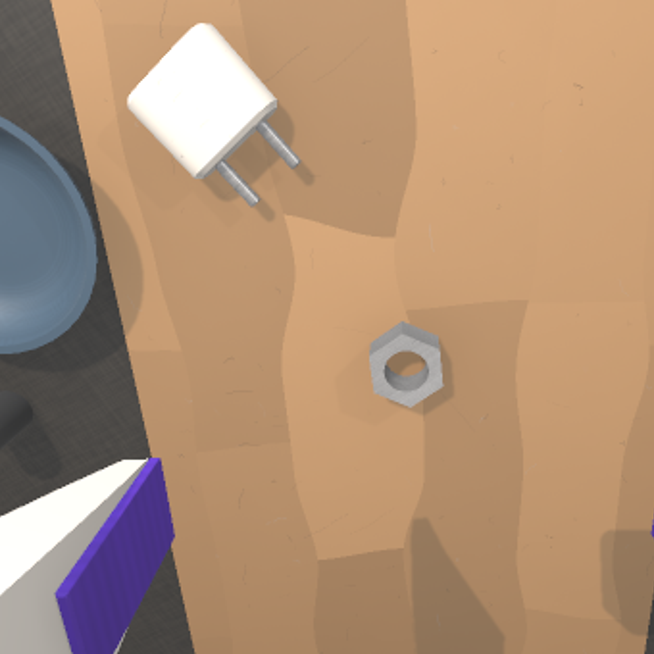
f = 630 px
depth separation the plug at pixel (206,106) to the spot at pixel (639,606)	6.8 centimetres
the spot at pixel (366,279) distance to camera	23.1 centimetres
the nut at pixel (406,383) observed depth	23.6 centimetres
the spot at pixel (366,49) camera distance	20.4 centimetres
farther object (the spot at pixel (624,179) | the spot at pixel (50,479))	the spot at pixel (50,479)
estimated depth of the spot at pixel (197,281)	23.9 centimetres
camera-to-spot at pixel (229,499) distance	27.2 centimetres
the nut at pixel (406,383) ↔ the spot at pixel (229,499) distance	9.5 centimetres
